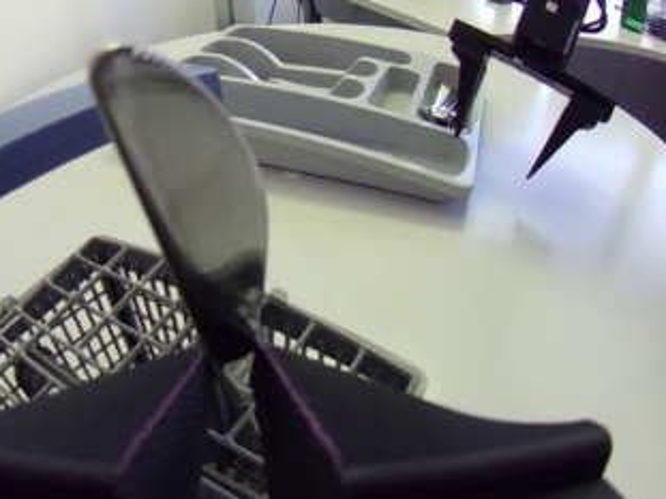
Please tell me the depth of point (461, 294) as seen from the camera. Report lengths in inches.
Estimated at 13.4 inches.
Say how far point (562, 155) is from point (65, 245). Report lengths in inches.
Roughly 20.1 inches in a straight line.
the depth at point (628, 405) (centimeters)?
Somewhere near 26.8 centimeters.
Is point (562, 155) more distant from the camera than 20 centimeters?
yes
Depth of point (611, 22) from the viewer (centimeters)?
Maybe 108.4 centimeters.
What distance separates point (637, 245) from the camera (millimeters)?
Maybe 388 millimeters.
